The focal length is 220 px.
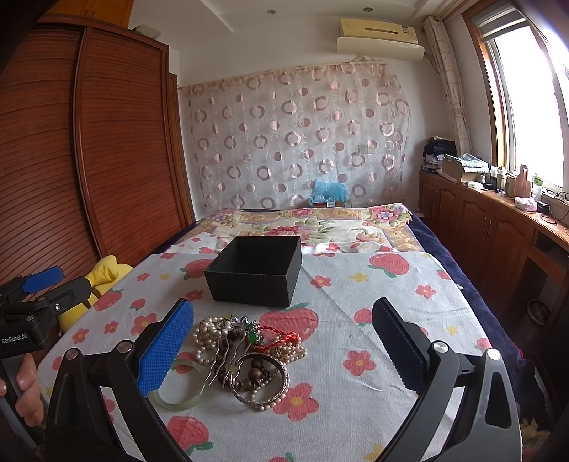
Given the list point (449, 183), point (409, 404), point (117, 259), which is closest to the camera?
point (409, 404)

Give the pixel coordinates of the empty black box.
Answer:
(256, 272)

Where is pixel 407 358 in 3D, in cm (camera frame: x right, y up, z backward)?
(4.6, -4.4, -6.3)

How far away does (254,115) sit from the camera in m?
1.917

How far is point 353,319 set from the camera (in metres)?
0.268

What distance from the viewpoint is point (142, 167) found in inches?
39.40

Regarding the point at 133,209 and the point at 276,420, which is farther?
the point at 133,209

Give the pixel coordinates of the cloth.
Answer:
(369, 300)

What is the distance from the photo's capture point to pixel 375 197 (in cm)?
204.8

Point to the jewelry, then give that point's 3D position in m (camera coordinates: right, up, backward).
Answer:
(245,352), at (-0.044, -0.129, -0.225)

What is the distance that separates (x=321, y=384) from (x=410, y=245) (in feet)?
3.242

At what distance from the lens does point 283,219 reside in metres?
1.452

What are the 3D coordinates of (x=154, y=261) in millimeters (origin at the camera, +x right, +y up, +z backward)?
(-329, -55, -487)

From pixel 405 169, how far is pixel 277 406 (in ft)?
7.508

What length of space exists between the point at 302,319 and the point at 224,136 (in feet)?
7.247

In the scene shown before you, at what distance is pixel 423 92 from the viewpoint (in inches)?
59.24

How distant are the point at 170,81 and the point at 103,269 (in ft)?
7.280

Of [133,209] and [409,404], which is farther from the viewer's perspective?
[133,209]

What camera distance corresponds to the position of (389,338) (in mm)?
80

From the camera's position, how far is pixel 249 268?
1.386ft
